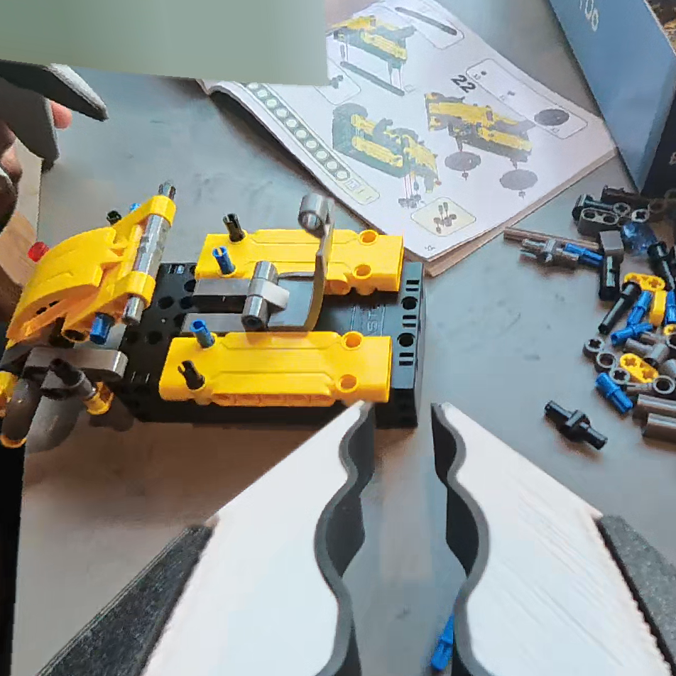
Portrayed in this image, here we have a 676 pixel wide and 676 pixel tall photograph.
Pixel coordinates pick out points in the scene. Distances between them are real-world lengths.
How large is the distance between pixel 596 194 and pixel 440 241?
7.6 cm

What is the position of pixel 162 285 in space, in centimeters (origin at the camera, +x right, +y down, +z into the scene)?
(-6.3, -1.6, 23.1)

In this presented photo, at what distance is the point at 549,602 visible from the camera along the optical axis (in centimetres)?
7.1

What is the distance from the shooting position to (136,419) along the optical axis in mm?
224

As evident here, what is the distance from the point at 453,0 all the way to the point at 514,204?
17.9 cm

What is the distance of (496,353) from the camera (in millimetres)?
217

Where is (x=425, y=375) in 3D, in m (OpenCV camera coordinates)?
(0.034, 0.015, 0.216)

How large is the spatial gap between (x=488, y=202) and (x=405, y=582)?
175mm

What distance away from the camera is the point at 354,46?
340 mm

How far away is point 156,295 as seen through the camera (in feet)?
0.75

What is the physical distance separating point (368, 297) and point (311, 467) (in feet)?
0.36

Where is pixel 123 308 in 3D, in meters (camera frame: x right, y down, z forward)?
(-0.060, -0.006, 0.180)

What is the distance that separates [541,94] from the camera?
1.020ft

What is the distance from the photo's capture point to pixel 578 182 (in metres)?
0.27

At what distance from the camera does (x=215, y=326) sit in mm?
203

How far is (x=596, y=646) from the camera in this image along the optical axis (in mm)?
63
